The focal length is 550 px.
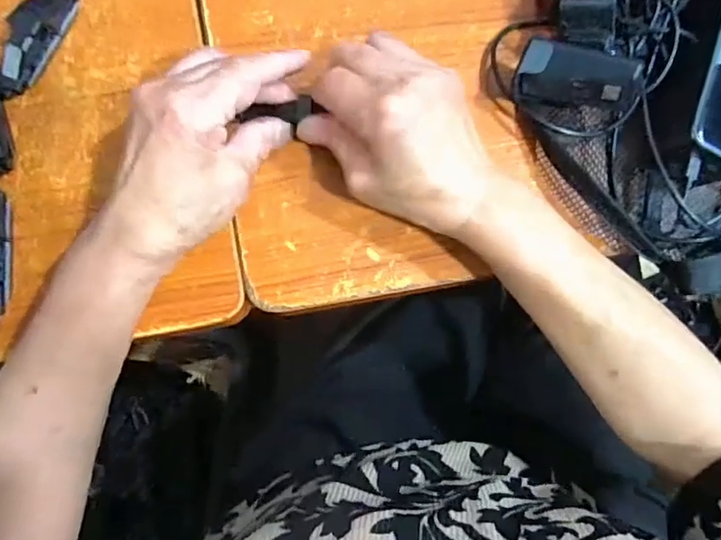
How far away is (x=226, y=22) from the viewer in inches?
15.25

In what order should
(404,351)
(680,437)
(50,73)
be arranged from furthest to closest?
(404,351), (50,73), (680,437)

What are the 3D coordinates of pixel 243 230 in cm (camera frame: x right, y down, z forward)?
(-7.1, -2.4, 36.0)

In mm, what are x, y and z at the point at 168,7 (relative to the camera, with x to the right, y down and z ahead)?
(-124, -173, 390)

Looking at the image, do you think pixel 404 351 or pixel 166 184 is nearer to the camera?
pixel 166 184

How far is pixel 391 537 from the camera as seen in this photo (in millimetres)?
267

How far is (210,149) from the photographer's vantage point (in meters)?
0.31

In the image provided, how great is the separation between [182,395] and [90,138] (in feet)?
1.64

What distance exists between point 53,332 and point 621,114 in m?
0.37

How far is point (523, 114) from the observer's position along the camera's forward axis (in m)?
0.37

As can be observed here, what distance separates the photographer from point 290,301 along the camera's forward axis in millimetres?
352

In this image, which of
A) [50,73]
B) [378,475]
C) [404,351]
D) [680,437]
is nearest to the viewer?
[680,437]

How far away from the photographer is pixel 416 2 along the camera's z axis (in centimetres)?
39.1

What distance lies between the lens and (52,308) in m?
0.30

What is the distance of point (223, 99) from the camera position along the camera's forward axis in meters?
0.30

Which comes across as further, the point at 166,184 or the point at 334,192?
the point at 334,192

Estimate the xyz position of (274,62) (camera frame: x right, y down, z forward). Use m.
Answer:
(-0.046, -0.117, 0.324)

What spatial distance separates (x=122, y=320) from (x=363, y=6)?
258mm

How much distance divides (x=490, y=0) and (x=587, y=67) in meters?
0.11

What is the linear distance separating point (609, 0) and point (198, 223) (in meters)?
0.28

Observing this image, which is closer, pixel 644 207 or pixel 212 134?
pixel 212 134

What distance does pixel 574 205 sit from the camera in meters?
0.37
